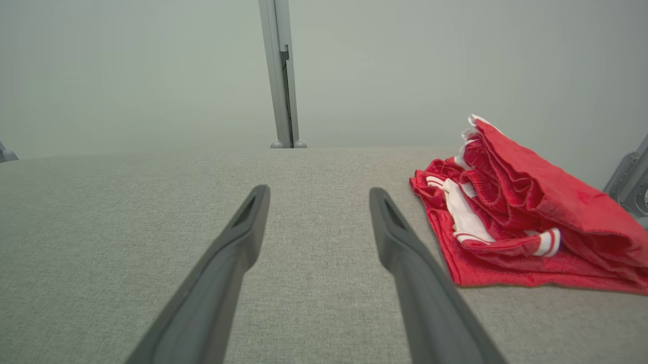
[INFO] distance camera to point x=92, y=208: 0.309 m
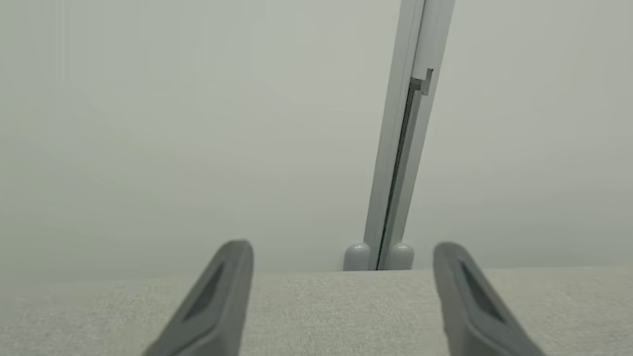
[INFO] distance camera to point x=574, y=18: 0.627 m
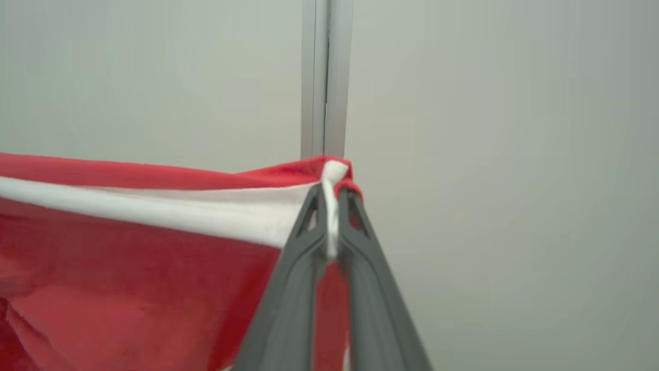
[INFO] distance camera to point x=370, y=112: 0.418 m
